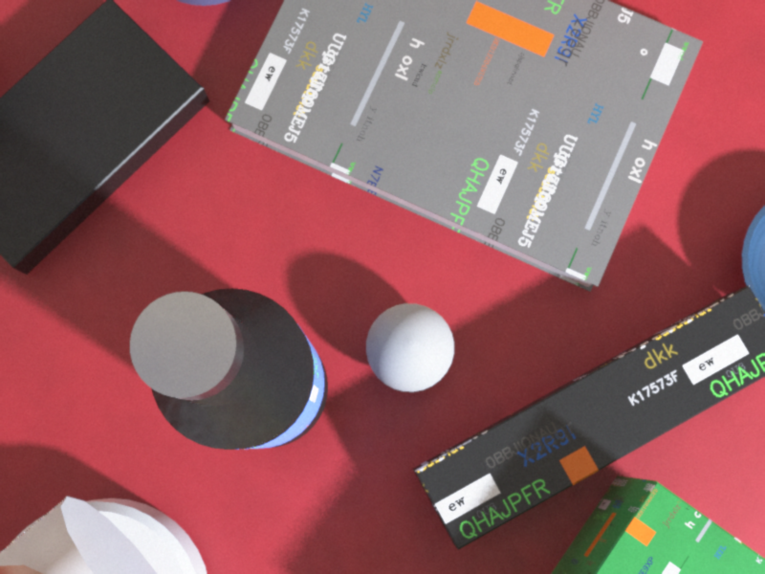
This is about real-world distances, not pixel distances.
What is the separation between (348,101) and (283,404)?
20.6cm

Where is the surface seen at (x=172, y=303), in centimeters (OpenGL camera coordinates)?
(-6.0, -0.5, -29.2)

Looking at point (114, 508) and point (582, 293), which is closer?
point (114, 508)

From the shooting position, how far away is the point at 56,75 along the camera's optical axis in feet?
1.71

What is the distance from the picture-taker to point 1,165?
1.681ft

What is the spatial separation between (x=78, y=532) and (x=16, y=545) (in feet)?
0.08

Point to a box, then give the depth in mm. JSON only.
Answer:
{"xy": [597, 418], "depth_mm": 479}

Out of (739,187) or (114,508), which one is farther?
(739,187)

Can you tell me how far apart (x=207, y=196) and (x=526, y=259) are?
0.17 meters

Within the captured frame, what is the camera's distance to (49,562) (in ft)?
1.24

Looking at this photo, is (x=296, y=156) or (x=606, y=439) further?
(x=296, y=156)

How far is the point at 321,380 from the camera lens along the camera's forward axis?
1.500 ft

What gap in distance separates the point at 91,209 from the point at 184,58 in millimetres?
94

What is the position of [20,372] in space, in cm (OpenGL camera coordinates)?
(-18.3, -4.3, -51.9)

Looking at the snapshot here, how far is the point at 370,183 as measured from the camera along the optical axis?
1.690 feet

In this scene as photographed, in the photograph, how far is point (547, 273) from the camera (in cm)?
52.8

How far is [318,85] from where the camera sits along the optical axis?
0.52m

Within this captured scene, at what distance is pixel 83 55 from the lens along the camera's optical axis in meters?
0.52

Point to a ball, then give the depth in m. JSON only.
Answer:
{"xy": [409, 347], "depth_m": 0.479}
